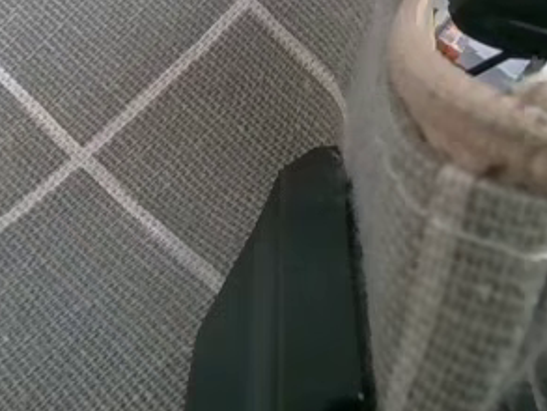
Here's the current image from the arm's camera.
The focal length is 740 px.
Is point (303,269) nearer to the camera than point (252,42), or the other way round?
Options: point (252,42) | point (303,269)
point (303,269)
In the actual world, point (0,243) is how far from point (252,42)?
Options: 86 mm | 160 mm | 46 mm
46 mm
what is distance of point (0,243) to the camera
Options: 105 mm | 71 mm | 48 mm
105 mm
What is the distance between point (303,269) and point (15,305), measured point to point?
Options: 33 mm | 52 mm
52 mm
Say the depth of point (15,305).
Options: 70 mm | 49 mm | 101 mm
101 mm
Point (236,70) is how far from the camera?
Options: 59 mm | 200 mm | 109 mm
109 mm
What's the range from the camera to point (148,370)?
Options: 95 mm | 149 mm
95 mm
